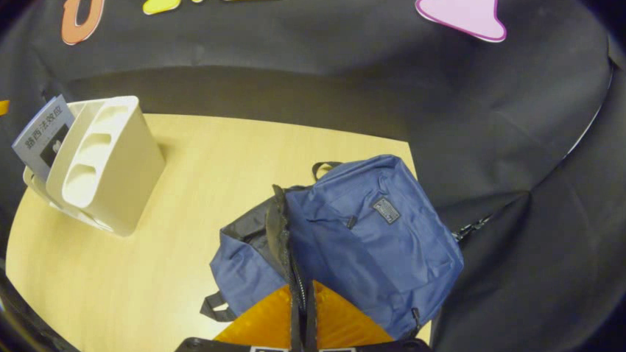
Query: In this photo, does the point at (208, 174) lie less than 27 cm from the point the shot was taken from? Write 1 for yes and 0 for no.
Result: 0
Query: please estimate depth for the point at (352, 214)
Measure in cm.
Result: The point at (352, 214) sits about 38.0 cm away.
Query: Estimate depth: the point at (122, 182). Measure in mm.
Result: Estimated at 326 mm.
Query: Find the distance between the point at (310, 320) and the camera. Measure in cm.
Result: 9.0 cm or so.
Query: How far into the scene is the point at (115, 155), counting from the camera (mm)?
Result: Its depth is about 294 mm.
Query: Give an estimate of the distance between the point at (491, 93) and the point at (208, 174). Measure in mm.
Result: Best guess: 606 mm.
